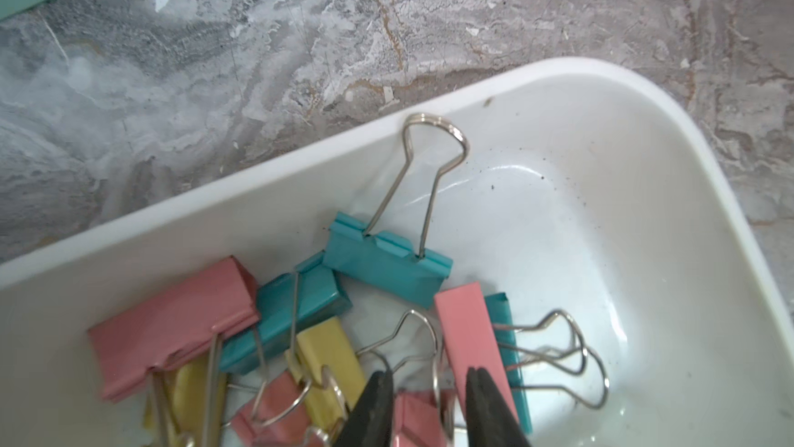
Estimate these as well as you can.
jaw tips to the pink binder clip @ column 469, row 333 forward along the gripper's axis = 2.3 centimeters
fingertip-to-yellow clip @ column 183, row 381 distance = 9.3 centimeters
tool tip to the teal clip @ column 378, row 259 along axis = 3.7 centimeters
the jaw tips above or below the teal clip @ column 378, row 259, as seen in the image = Below
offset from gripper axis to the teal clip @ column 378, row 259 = Left 2.0 centimeters and up 1.5 centimeters
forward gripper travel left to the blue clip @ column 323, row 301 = 3.2 centimeters
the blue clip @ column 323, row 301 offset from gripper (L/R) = Left 4.3 centimeters
